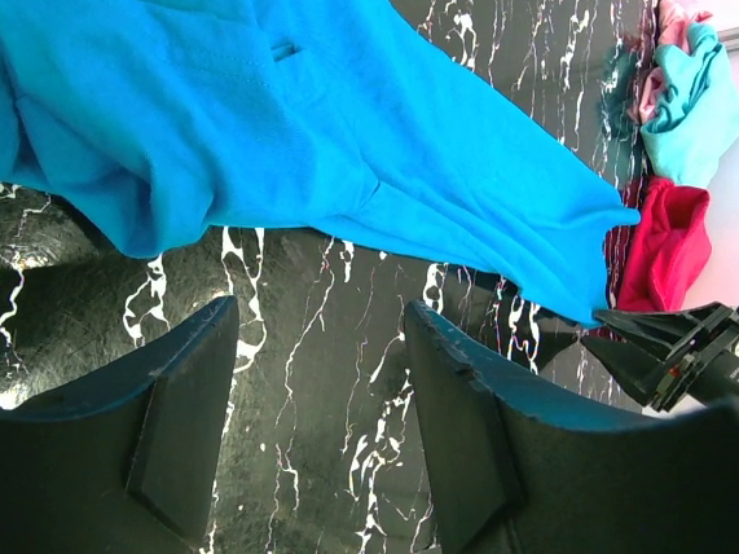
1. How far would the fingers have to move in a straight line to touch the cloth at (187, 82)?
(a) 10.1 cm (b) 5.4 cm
a
